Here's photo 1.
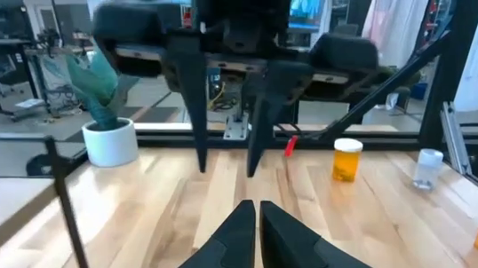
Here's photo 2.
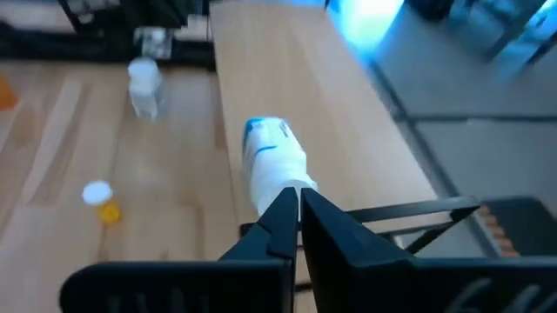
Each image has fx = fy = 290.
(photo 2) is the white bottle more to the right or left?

Left.

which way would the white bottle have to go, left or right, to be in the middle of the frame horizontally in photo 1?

Left.

